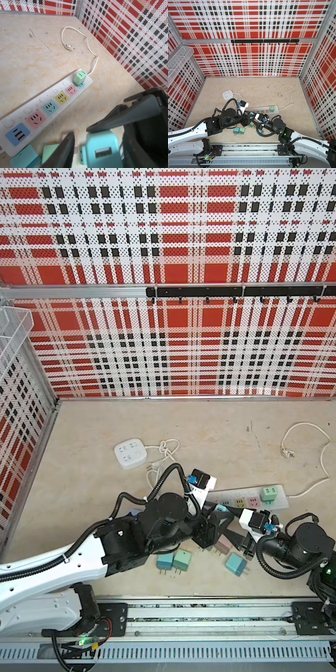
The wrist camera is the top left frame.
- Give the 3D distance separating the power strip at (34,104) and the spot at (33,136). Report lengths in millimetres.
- 75 millimetres.
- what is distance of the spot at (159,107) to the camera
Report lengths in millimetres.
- 94 millimetres.
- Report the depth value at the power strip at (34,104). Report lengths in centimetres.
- 28.0 centimetres.
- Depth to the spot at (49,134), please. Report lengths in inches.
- 11.0 inches.
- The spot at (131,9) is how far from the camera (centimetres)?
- 49.5 centimetres.
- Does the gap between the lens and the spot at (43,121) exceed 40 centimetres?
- No.
